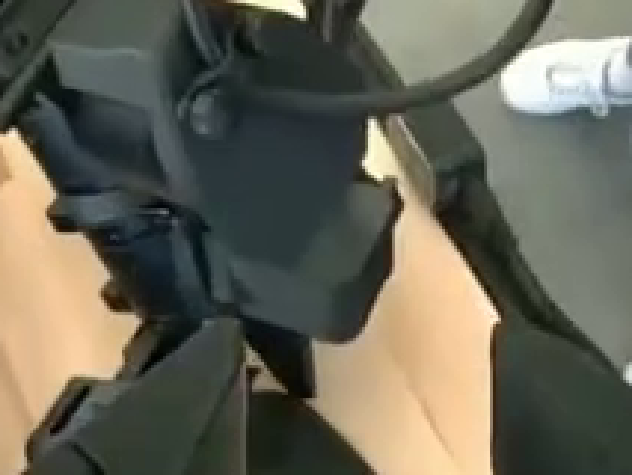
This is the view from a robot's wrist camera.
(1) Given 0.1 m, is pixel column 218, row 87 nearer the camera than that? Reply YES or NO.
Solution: NO
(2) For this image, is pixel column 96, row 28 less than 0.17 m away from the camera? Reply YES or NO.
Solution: NO
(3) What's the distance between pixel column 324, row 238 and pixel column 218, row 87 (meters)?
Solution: 0.057 m
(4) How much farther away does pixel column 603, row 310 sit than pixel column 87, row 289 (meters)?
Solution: 0.802 m
